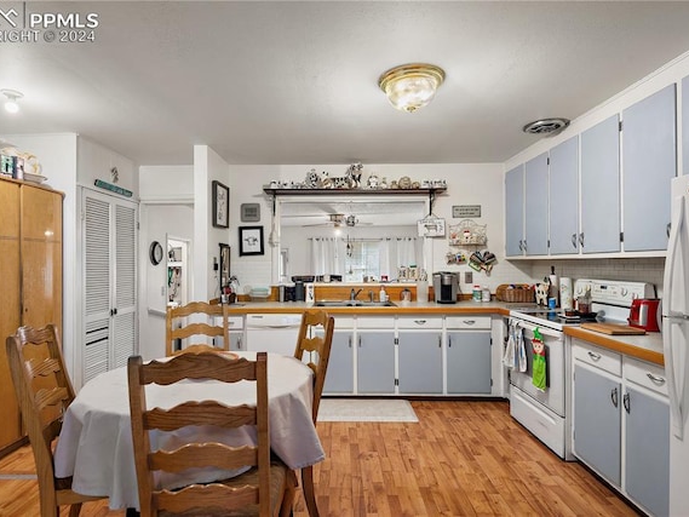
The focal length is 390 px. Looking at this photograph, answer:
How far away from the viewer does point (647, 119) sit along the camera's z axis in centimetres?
233

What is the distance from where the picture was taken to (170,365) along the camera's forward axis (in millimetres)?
1161

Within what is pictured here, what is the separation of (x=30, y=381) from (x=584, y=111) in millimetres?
3582

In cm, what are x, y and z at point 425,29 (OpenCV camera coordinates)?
(38, -107, 184)

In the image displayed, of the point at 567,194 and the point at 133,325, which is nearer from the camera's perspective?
the point at 567,194

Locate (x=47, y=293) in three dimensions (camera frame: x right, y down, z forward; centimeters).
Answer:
(-232, 27, 301)

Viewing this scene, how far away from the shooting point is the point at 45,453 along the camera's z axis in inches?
57.2

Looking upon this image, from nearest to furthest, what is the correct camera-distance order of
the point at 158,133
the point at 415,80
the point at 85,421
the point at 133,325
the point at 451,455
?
the point at 85,421 < the point at 415,80 < the point at 451,455 < the point at 158,133 < the point at 133,325

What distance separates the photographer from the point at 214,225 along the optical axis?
3.83 meters

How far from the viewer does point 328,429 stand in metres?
3.11

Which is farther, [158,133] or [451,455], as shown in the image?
[158,133]

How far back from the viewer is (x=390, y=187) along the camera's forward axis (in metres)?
4.32

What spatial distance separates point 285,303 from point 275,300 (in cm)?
24

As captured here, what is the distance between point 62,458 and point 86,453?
7.0 inches

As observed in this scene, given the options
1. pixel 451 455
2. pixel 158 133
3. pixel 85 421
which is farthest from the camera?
pixel 158 133

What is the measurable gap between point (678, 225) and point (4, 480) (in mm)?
3775

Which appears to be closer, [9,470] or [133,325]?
[9,470]

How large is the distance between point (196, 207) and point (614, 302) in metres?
3.51

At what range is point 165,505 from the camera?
1.25 m

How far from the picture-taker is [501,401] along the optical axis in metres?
3.77

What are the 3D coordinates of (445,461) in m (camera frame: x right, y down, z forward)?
(0.66, 1.34, 2.62)

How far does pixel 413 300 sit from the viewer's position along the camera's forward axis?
427 cm

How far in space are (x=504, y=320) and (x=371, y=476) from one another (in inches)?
77.1
